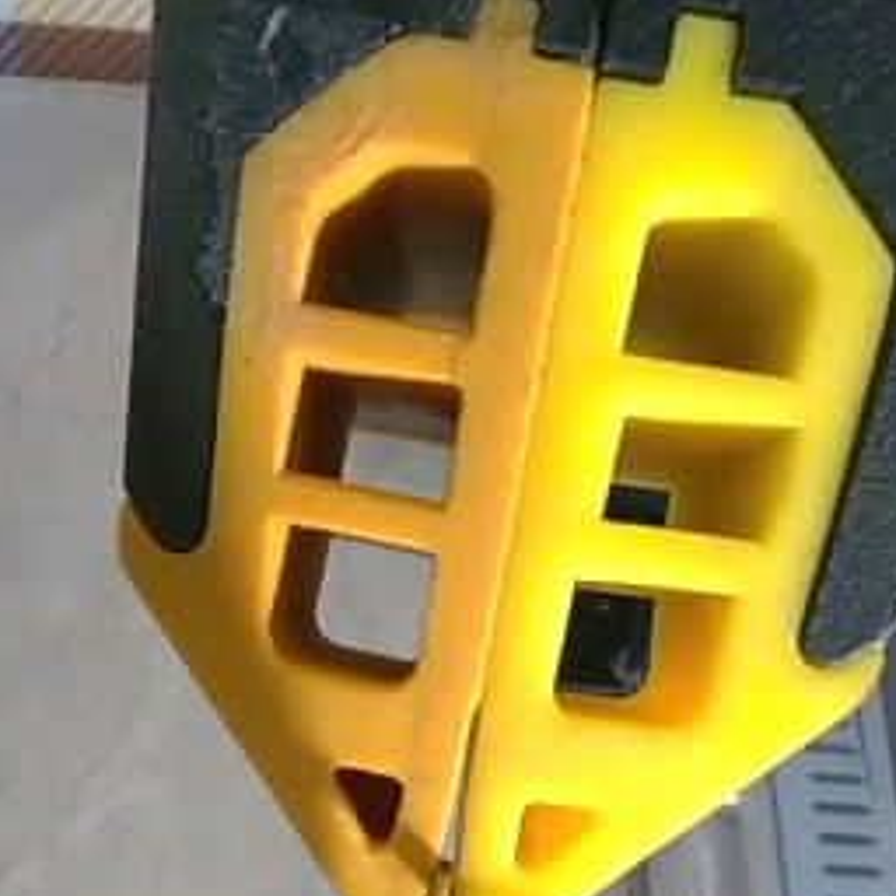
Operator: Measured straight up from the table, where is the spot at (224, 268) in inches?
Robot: 13.1 in.
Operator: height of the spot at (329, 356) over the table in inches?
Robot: 12.9 in.
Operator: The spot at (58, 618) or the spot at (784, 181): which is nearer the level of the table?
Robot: The spot at (58, 618).
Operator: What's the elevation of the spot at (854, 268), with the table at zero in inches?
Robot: 13.2 in.
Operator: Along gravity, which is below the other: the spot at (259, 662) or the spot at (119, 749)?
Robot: The spot at (119, 749).
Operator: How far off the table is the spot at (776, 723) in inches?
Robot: 12.2 in.
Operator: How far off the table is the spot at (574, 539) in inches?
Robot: 12.6 in.
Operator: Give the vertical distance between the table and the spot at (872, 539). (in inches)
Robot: 12.7 in.
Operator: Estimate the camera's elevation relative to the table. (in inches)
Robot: 15.2 in.
